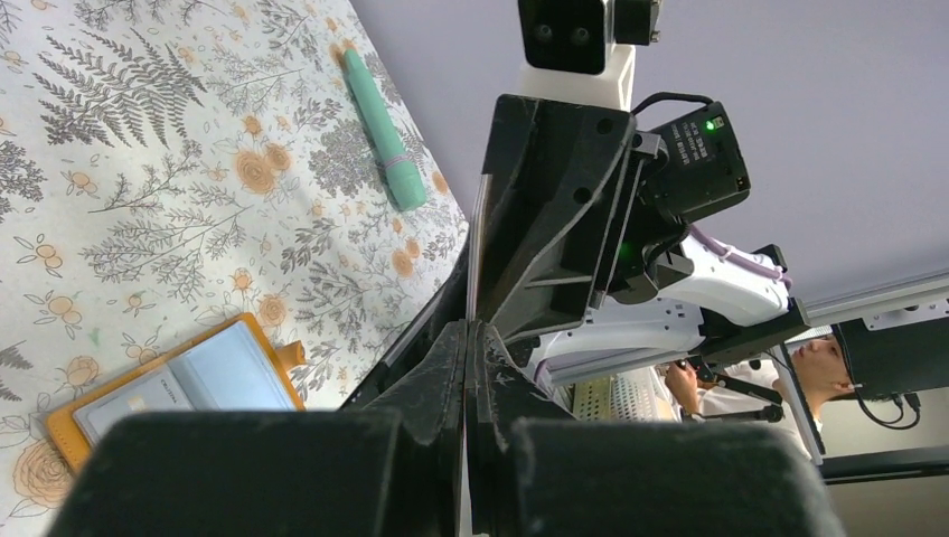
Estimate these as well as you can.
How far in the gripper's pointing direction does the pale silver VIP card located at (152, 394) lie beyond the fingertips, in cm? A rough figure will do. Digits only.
6
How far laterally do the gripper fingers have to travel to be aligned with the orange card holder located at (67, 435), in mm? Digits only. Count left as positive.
240
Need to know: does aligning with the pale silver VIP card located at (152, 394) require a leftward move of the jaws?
yes
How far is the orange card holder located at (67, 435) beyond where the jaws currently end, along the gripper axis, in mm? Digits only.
25
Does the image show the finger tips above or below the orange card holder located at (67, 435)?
above
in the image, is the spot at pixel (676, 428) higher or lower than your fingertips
lower
